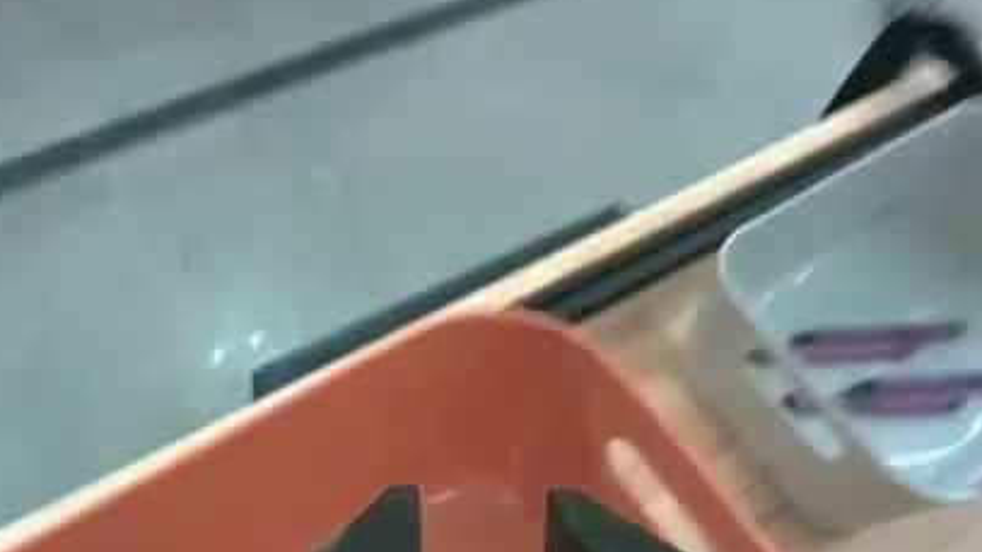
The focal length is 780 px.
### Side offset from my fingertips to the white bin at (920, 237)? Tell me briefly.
Maybe 27.0 cm right.

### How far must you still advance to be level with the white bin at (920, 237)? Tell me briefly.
Approximately 33.7 cm.

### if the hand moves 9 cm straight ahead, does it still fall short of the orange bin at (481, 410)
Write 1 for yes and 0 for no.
1

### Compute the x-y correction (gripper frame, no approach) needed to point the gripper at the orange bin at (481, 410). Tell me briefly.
The gripper should go 1.5 cm right and 6.0 cm down.

